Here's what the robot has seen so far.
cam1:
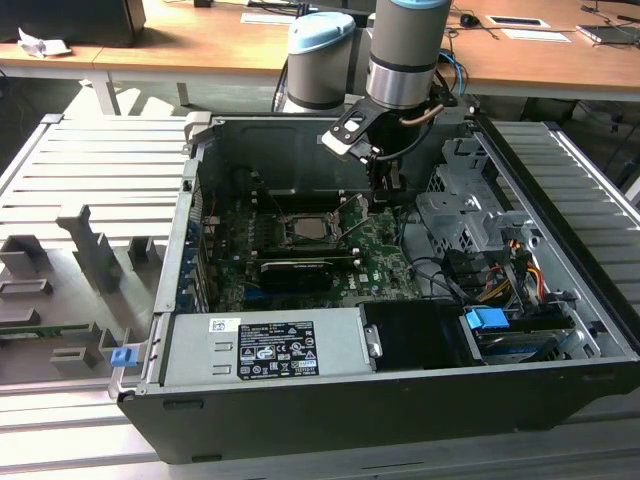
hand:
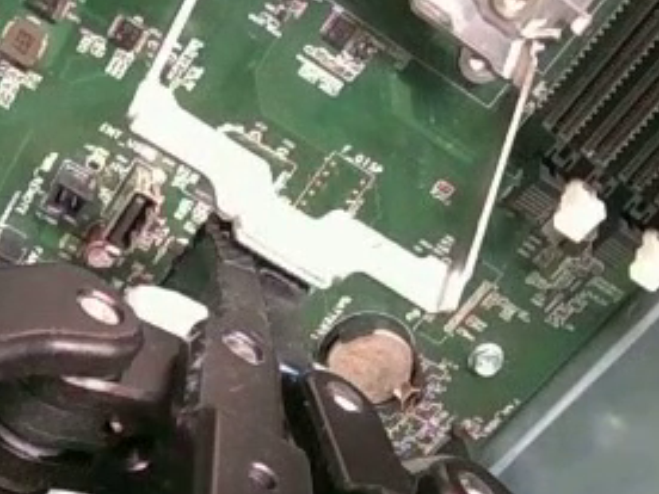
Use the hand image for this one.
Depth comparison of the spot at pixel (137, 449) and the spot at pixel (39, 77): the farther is the spot at pixel (39, 77).
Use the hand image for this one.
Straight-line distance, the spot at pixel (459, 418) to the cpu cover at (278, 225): 7.0 centimetres.
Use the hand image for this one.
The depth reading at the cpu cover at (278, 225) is 19.9 centimetres.
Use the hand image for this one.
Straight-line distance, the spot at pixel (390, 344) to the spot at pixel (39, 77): 9.4 centimetres.
